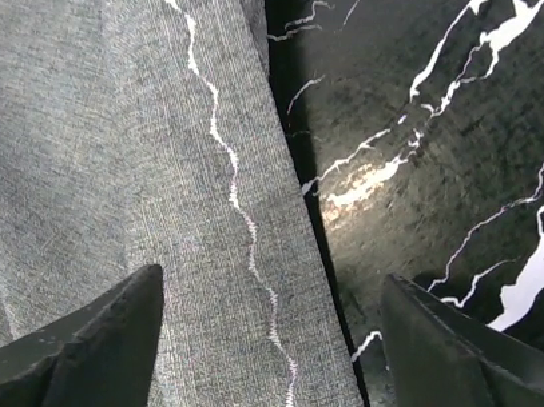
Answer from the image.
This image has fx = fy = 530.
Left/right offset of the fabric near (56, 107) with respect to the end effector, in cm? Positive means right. -8.9
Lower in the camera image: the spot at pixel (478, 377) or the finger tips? the spot at pixel (478, 377)
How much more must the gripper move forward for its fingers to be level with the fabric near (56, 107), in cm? 9.7
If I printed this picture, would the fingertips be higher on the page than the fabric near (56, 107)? no
